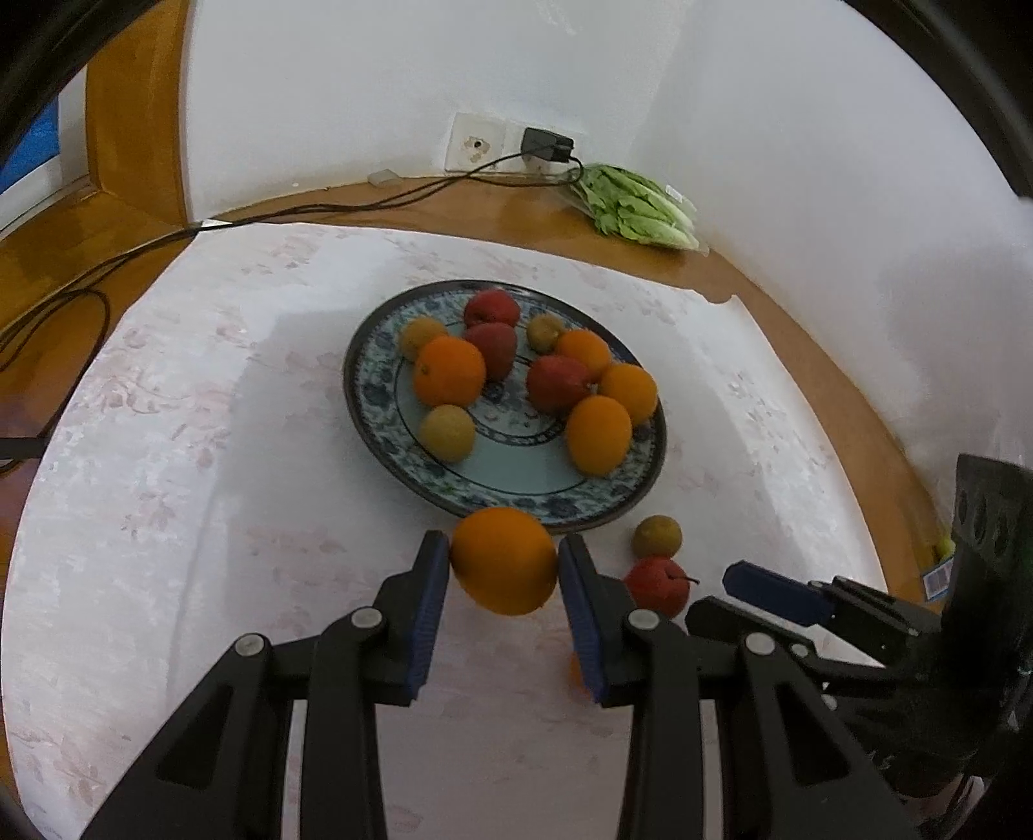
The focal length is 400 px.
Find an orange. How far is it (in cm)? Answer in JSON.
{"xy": [503, 555], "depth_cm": 11.4}
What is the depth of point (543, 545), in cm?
11.8
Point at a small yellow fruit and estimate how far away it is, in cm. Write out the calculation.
Position in the image: (446, 433)
Edges: (429, 413), (469, 453)
Apparent span = sqrt((469 - 429)^2 + (453 - 413)^2) = 57 px
Physical span: about 2.5 cm
Distance from the camera = focal length * physical span / apparent span = 400 * 2.5 / 57 = 17.5 cm
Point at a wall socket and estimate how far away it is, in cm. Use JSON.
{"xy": [478, 138], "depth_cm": 42.3}
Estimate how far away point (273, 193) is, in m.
0.324
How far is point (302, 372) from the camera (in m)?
0.192
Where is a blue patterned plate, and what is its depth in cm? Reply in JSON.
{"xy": [518, 464], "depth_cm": 18.8}
